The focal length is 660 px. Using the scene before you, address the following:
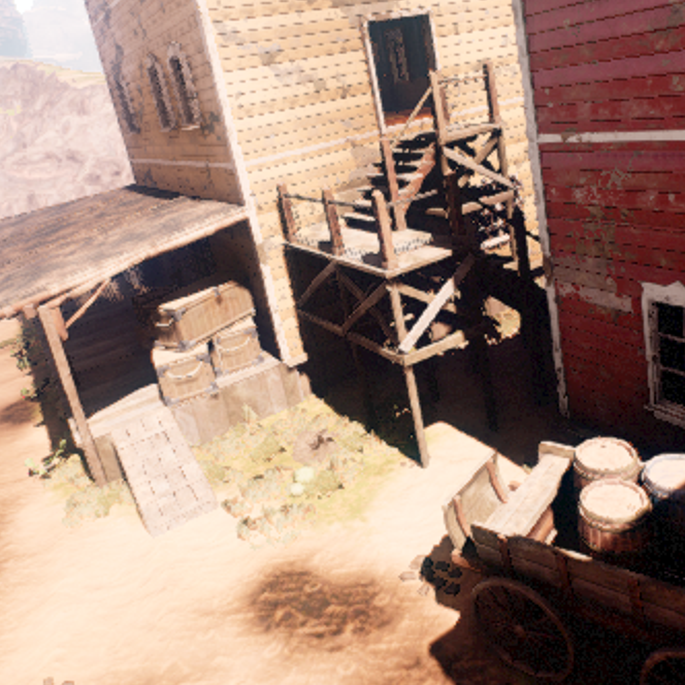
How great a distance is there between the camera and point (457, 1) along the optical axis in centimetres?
1332

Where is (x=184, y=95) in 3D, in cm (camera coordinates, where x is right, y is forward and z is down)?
(-330, 1360, -524)

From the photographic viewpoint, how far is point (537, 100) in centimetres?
767

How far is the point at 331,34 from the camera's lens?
1226 centimetres

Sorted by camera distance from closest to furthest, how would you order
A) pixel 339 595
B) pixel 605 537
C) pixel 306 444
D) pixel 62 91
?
pixel 605 537 < pixel 339 595 < pixel 306 444 < pixel 62 91

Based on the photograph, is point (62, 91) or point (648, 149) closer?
point (648, 149)

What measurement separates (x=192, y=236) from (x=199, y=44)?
3.51m

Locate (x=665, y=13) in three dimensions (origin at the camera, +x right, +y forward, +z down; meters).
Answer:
(3.13, 5.84, -3.18)

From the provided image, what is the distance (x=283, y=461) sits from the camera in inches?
475

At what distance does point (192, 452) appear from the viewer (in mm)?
12071

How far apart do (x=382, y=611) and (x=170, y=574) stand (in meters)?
3.29

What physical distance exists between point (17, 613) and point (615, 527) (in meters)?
8.21

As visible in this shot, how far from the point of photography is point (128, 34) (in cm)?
1573

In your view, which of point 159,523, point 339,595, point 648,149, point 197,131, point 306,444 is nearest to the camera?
point 648,149

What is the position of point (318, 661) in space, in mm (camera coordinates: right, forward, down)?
(-230, 8009, 3529)

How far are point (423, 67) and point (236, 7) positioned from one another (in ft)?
29.0

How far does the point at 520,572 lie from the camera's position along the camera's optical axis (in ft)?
22.5

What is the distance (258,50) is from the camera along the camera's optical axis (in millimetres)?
11711

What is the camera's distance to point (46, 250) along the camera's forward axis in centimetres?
1452

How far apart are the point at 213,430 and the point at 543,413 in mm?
6228

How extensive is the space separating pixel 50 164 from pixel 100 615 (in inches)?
1953

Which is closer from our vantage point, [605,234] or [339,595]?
[605,234]

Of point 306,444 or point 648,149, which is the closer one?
point 648,149
